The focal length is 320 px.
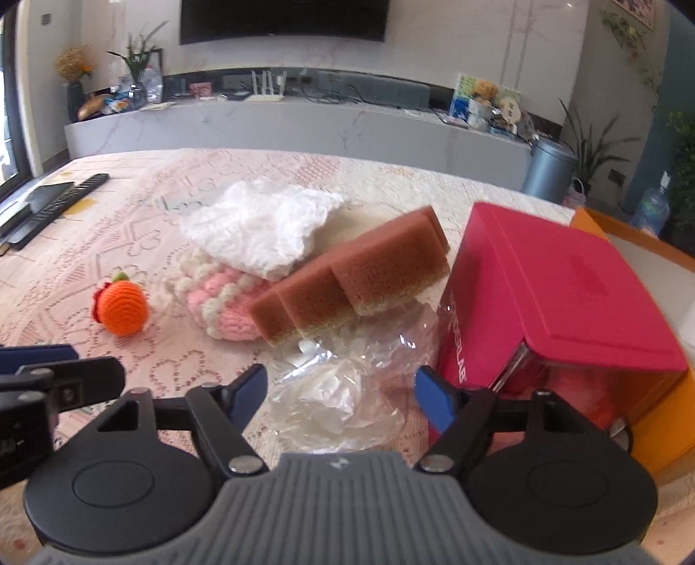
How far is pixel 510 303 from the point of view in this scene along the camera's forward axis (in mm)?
115

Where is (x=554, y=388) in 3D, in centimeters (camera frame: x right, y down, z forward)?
(9.2, 4.0, 11.6)

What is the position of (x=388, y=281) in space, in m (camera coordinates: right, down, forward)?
(0.021, -0.006, 0.150)

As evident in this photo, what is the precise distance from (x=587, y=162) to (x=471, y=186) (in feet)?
5.386

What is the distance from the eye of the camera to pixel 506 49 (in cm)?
123.0

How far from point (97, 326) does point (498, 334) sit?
283 mm

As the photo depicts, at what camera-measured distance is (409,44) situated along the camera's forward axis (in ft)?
4.352

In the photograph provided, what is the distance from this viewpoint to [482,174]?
154.4 centimetres

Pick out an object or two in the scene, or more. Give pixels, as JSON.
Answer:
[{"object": "orange box", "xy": [664, 417]}]

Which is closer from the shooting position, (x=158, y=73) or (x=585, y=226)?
(x=585, y=226)

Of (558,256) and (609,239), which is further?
(609,239)

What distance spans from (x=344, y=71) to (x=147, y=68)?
128.0cm

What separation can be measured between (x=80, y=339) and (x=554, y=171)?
1.754 meters

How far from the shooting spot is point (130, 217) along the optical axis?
0.338m

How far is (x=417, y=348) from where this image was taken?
17.5 cm

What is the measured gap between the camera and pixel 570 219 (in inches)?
18.72

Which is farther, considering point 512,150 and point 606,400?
point 512,150

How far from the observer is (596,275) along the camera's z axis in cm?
13.0
